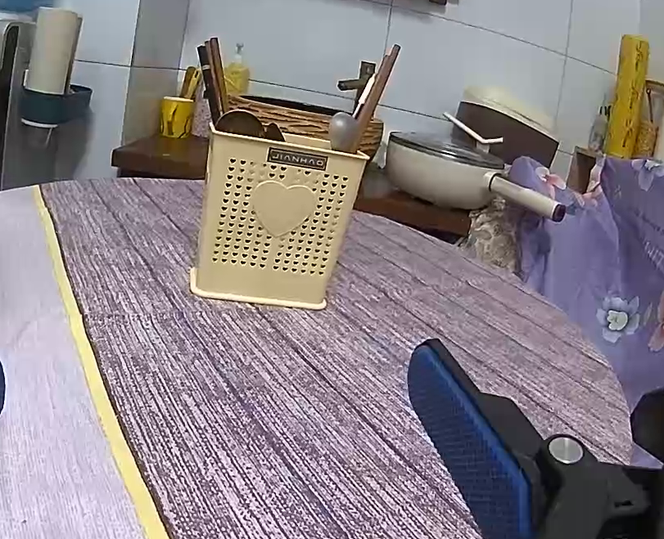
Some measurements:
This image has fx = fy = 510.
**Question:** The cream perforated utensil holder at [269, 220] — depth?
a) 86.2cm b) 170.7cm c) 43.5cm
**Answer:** c

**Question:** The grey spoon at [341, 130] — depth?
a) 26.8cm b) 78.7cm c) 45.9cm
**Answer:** c

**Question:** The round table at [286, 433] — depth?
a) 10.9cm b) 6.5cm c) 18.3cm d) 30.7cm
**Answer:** d

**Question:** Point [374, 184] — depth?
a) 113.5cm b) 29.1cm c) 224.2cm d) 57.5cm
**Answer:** a

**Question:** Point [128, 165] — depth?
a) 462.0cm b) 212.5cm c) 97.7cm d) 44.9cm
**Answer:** c

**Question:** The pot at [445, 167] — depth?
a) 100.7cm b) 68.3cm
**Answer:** a

